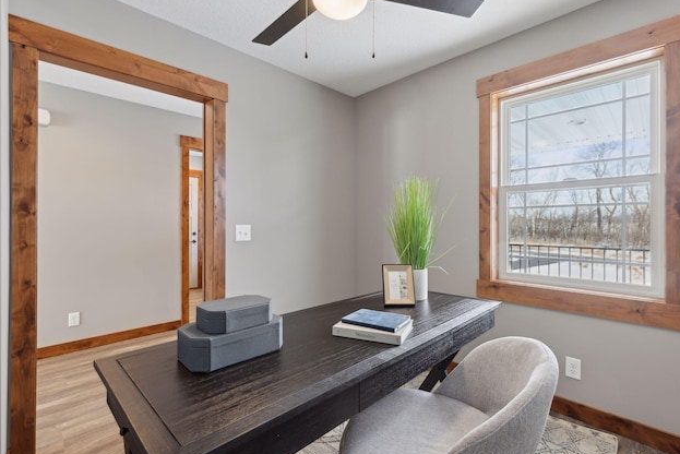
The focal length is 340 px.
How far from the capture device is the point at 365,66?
279cm

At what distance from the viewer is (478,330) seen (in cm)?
152

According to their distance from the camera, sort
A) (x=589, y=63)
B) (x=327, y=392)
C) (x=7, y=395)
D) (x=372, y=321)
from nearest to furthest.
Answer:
1. (x=327, y=392)
2. (x=372, y=321)
3. (x=7, y=395)
4. (x=589, y=63)

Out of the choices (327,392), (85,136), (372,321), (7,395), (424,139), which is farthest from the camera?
(85,136)

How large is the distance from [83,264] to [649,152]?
4.61m

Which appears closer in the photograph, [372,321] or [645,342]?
[372,321]

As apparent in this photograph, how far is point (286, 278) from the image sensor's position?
2.94m

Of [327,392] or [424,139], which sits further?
[424,139]

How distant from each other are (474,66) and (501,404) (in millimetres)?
2317

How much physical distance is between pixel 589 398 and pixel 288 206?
2.45 m

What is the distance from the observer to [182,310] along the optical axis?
4.09 m

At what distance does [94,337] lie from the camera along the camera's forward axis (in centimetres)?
346

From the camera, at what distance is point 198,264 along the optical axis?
260 inches

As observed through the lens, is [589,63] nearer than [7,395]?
No

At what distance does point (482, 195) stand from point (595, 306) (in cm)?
97

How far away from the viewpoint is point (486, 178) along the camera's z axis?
2.50 metres

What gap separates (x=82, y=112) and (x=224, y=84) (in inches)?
76.5

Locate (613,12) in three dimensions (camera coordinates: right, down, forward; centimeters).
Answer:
(157, -123, 197)

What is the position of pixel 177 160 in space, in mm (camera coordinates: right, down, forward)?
(-1927, -782, 4096)

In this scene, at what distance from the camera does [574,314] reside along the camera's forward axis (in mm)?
2125

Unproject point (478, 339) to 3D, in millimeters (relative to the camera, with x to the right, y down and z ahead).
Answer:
(1052, 858, 2604)

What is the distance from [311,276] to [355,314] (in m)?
1.90

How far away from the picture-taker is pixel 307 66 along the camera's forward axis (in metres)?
2.81
